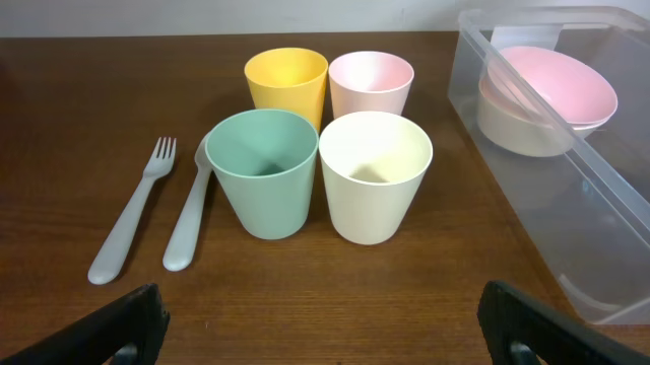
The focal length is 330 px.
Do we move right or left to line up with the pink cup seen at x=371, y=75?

Right.

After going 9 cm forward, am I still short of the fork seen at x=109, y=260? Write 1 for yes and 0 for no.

1

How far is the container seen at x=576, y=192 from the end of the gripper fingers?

20.0 cm.

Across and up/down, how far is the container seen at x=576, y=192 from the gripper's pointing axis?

Right 16.1 cm and down 2.5 cm.

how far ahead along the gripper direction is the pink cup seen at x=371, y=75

27.5 cm.

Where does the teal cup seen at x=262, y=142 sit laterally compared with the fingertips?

Left 5.2 cm.

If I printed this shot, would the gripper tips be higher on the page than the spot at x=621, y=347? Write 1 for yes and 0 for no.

1.

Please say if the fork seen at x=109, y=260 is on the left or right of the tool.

Left.

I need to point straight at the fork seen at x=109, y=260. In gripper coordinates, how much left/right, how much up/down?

Left 16.6 cm and down 9.1 cm.

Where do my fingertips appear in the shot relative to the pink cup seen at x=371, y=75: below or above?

Below.

